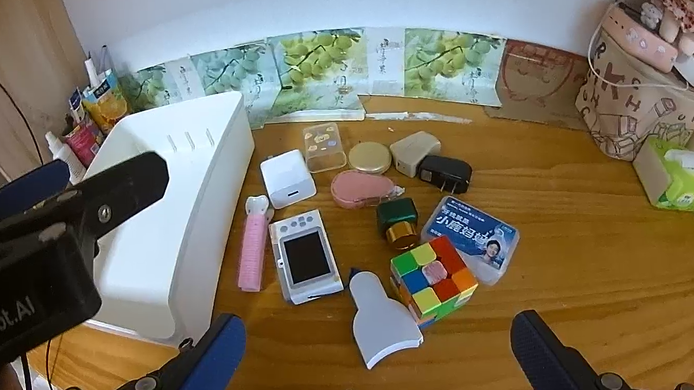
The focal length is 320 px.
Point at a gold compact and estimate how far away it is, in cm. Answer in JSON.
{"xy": [369, 156], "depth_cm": 38.7}
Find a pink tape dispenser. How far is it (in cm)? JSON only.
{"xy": [362, 189], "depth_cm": 35.8}
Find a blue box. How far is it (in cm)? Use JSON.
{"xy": [473, 237], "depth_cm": 30.0}
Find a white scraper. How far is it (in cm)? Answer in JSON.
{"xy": [383, 324], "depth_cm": 26.7}
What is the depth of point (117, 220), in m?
0.074
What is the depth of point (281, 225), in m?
0.322
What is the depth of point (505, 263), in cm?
28.5
